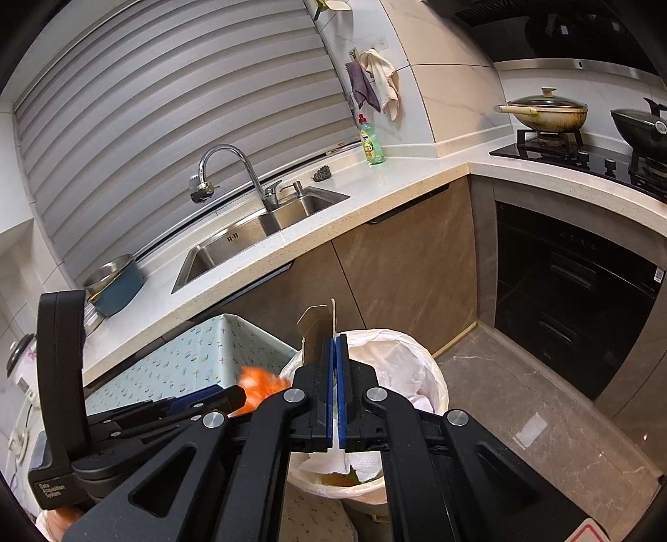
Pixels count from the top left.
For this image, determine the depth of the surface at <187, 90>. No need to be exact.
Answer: 74 cm
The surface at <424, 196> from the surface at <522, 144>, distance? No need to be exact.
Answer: 46 cm
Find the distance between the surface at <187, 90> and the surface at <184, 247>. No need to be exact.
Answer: 71 cm
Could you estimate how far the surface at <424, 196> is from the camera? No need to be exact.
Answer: 67 cm
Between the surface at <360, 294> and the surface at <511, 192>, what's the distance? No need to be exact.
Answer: 54 cm
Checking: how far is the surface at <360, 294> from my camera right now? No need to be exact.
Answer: 73 cm
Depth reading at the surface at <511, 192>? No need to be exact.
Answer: 58 cm
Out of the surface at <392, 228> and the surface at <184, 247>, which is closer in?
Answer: the surface at <392, 228>
